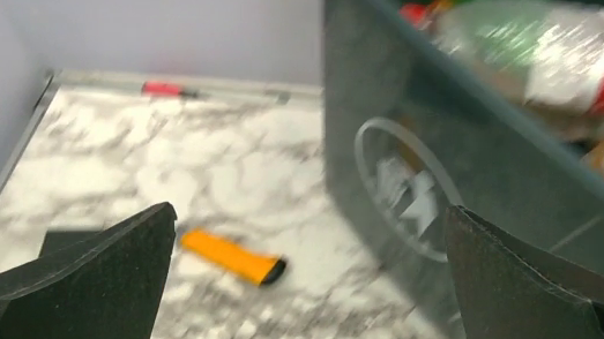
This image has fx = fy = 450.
Need the left-right offset of the bin located at [422, 140] wrt the fingertips. [cm] Round it. Format: JSON Count left as positive. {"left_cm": -7}
After a 20cm push forward along its pointing axis, is the end effector still shy of the bin located at [422, 140]? Format: JSON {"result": false}
